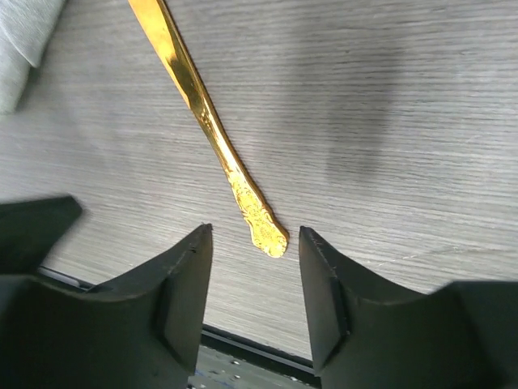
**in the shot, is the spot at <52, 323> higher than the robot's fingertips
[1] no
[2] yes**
[1] no

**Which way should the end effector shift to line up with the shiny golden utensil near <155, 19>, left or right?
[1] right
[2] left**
[2] left

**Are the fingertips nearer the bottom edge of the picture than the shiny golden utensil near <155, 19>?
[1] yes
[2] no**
[1] yes

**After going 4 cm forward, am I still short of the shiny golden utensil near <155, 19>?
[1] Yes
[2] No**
[1] Yes

